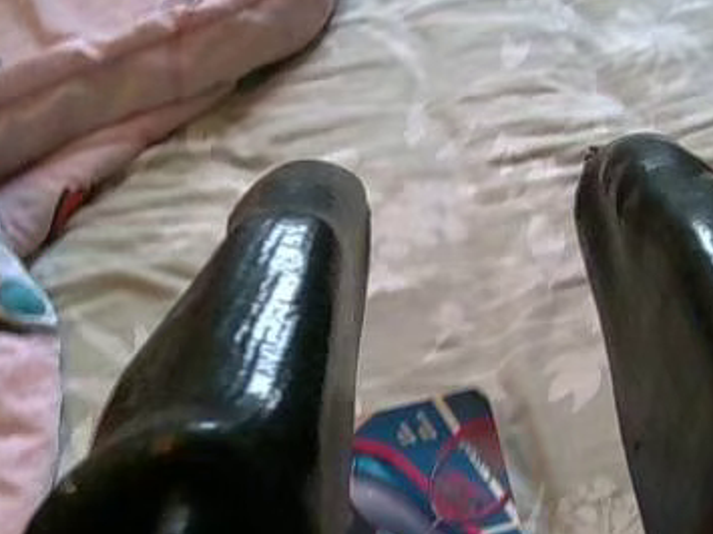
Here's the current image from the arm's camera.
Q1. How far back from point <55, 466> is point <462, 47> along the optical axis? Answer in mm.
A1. 243 mm more distance.

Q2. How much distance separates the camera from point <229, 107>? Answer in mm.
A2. Depth: 660 mm.

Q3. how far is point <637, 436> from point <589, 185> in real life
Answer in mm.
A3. Best guess: 31 mm.

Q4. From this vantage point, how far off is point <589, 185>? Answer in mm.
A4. Maybe 95 mm.

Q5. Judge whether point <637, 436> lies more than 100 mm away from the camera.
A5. No.

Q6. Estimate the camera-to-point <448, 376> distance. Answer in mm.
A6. Depth: 451 mm.

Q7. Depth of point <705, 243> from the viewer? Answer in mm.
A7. Depth: 68 mm.

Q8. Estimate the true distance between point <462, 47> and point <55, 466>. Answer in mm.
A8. Roughly 455 mm.

